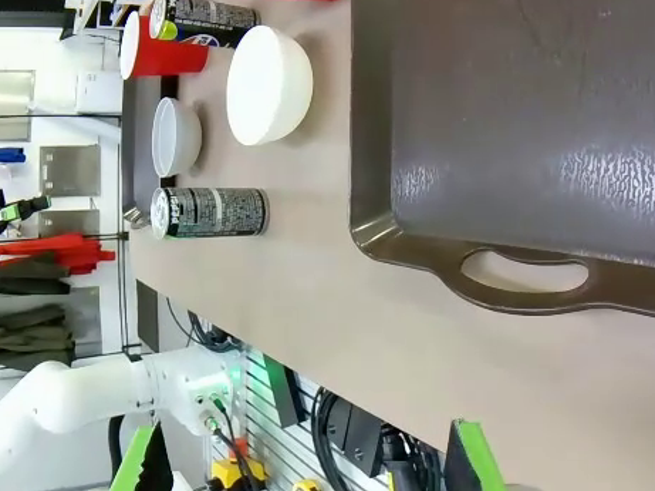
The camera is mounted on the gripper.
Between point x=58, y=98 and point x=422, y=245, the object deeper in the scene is point x=58, y=98.
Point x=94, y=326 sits 429 cm from the camera.
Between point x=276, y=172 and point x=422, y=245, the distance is 23 cm.
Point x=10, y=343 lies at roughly 362 cm from the camera.
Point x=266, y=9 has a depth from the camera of 53 cm.
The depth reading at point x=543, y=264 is 27 cm.
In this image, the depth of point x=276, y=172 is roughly 53 cm.
